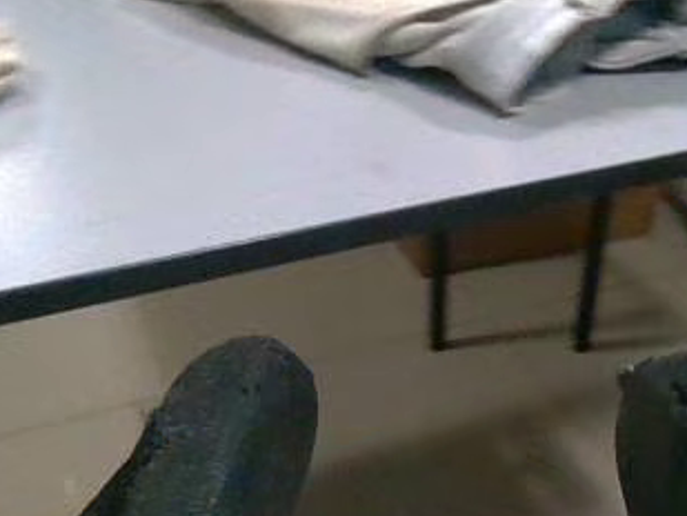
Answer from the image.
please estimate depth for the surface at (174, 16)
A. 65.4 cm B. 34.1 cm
A
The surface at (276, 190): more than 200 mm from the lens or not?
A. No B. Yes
B
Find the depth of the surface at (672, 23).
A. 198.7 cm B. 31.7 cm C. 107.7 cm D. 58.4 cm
D
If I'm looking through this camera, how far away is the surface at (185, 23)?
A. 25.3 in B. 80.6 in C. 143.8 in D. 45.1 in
A
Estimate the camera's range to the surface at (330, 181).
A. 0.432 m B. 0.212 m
A
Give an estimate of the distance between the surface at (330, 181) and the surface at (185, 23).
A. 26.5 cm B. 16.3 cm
A
